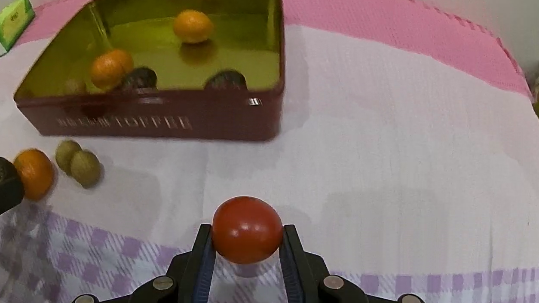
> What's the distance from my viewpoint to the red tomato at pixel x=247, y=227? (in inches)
4.2 inches
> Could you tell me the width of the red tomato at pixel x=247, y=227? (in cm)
3.0 centimetres
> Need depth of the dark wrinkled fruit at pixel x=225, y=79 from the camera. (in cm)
18.2 centimetres
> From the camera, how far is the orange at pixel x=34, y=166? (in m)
0.155 metres
